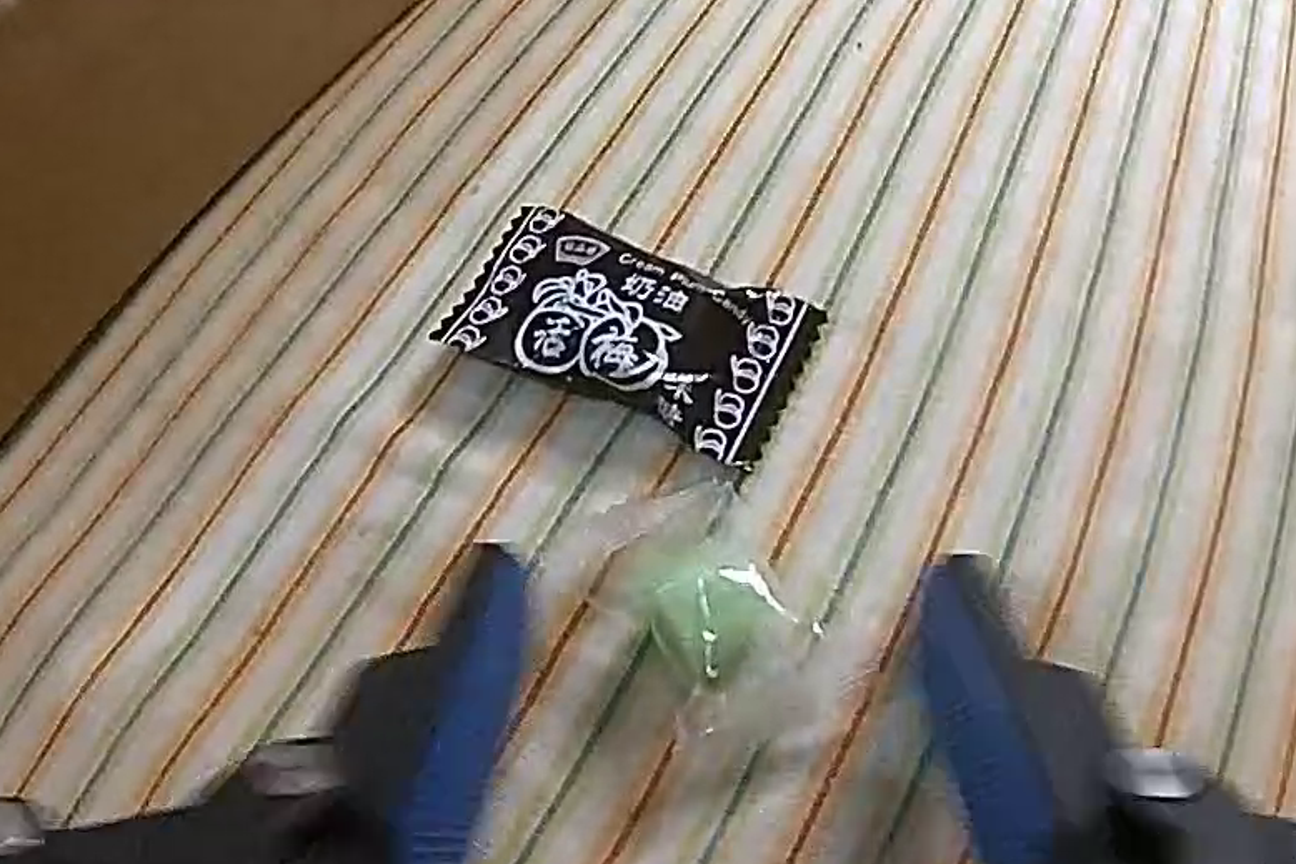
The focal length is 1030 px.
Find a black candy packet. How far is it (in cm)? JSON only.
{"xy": [633, 335], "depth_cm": 13.6}
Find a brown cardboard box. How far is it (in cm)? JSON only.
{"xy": [124, 129], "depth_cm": 13.7}
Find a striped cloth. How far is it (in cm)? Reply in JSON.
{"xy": [1206, 92], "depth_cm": 17.1}
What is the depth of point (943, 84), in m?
0.174
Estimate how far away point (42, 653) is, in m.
0.117
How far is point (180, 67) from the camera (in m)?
0.143
